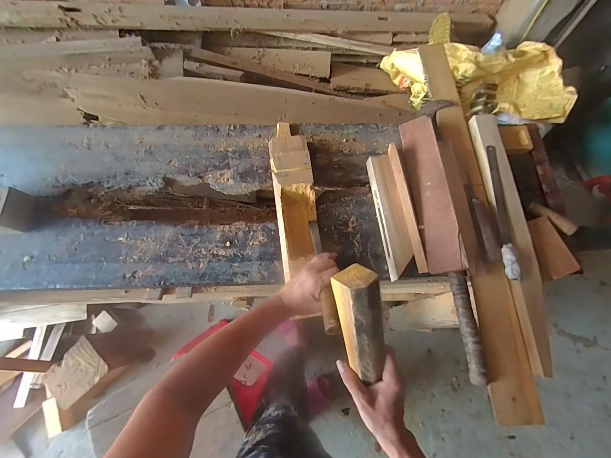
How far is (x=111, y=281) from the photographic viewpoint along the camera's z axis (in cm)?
55.6

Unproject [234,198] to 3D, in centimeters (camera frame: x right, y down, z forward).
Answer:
(-28.6, -12.4, 109.3)

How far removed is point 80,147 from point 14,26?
37.36 inches

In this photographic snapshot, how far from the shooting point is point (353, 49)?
1317mm

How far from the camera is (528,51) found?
1.14 metres

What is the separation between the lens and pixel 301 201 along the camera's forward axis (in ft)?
1.97

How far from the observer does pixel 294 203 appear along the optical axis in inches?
23.58

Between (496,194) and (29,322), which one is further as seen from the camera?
(29,322)

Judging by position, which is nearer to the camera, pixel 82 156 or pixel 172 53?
pixel 82 156

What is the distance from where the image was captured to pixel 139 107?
3.226 feet

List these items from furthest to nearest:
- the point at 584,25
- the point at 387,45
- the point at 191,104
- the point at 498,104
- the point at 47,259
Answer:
the point at 584,25, the point at 387,45, the point at 498,104, the point at 191,104, the point at 47,259

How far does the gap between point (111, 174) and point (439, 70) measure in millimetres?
849

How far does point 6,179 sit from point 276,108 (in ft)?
2.61

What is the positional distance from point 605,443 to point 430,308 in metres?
1.09

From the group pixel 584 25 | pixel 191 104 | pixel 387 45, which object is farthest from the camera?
pixel 584 25

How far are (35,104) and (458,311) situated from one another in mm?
1437

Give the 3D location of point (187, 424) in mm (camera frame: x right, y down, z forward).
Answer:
(-132, 219, 302)

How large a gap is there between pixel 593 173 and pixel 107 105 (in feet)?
7.05

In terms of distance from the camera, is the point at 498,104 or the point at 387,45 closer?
the point at 498,104

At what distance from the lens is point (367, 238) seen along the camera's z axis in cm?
60.8

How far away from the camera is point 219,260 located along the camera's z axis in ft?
1.91

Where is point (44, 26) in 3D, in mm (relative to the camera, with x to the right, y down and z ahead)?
(-1056, -821, 1091)

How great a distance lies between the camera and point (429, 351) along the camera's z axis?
3.839 ft
